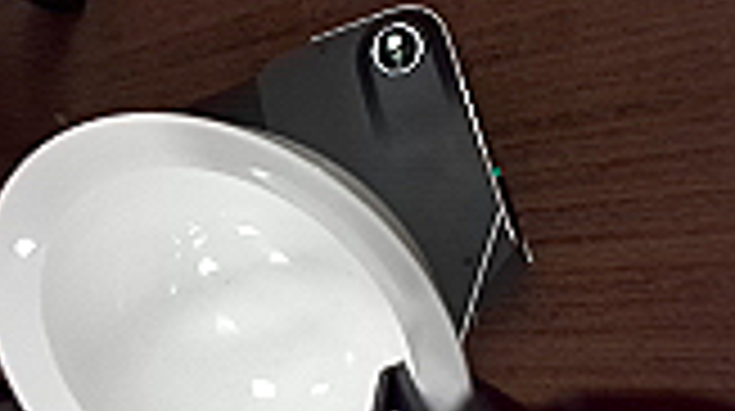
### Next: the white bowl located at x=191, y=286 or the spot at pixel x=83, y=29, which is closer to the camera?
The white bowl located at x=191, y=286.

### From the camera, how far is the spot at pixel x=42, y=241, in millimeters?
154 mm.

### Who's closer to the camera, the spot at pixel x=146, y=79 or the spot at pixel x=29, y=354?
The spot at pixel x=29, y=354.

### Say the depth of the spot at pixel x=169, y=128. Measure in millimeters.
141 mm.

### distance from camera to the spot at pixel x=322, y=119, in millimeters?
463 mm.

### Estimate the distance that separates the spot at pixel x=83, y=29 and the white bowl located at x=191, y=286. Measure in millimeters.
991 mm.

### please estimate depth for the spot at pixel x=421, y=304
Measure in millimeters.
135 mm.

